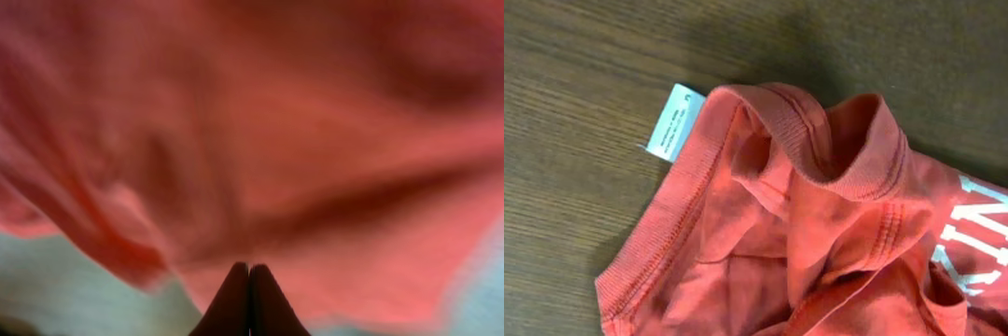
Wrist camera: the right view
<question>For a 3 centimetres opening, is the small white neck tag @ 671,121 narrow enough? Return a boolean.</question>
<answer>True</answer>
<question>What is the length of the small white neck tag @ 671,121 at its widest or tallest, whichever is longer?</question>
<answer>~3.5 centimetres.</answer>
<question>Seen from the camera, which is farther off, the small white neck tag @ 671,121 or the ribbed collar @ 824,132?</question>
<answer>The small white neck tag.</answer>
